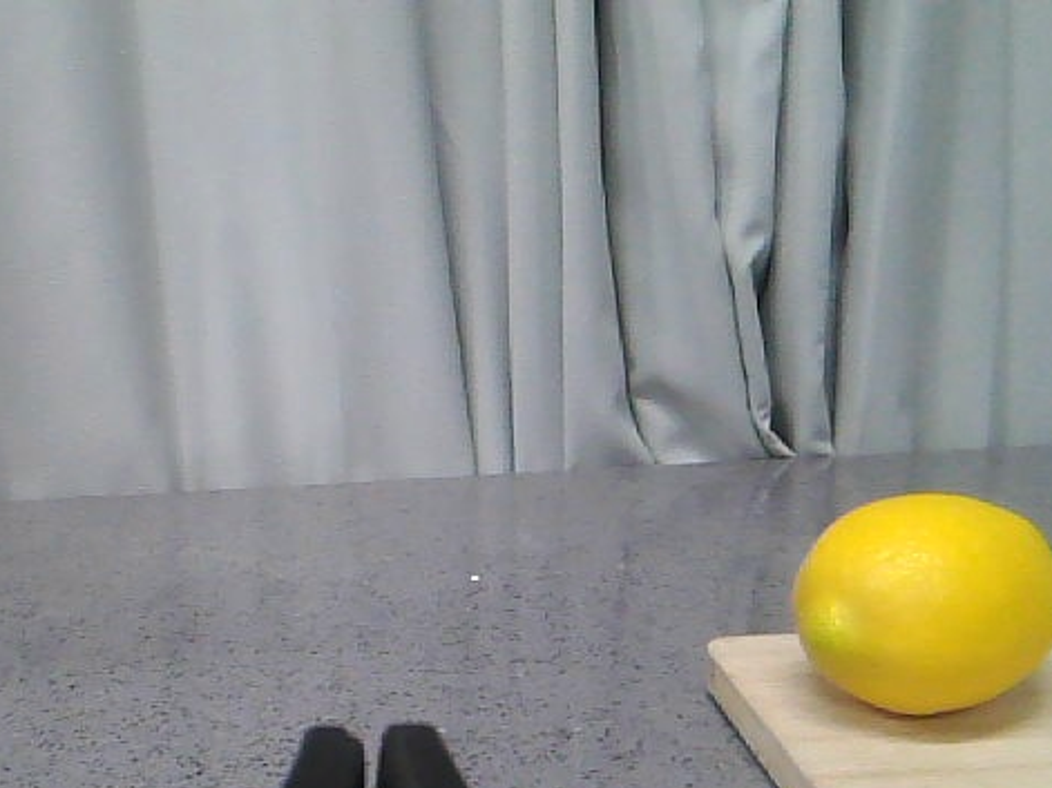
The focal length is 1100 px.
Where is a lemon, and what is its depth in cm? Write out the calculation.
Pixel: (930, 597)
Endpoints: (930, 494), (930, 713)
Span in the image = 713 - 494 = 219 px
Actual span ≈ 6.5 cm
Distance = focal length * actual span / span in the image = 1100 * 6.5 / 219 = 32.6 cm
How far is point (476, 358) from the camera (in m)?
0.71
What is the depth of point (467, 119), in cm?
67.8
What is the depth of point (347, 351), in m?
0.70
